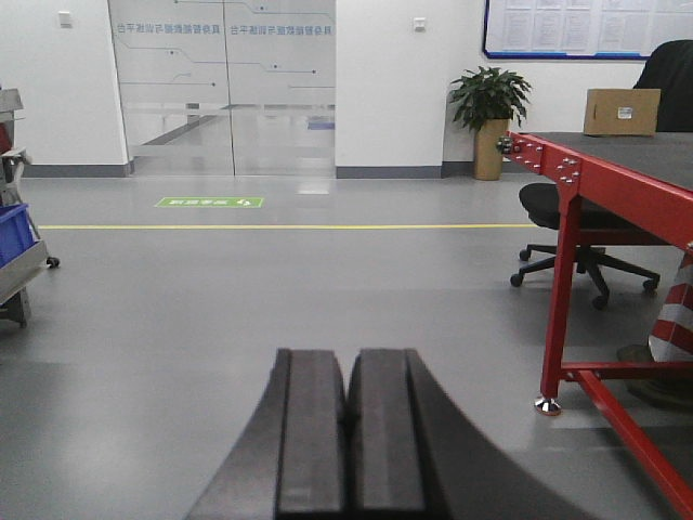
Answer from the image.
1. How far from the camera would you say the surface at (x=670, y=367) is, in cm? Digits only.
159.5
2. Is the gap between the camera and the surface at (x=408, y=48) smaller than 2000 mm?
No.
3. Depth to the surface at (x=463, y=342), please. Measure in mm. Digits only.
2002
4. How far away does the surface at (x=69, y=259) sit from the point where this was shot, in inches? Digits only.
109.4
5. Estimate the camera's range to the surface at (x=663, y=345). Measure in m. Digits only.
1.683
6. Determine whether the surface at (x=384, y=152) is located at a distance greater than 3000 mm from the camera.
Yes.
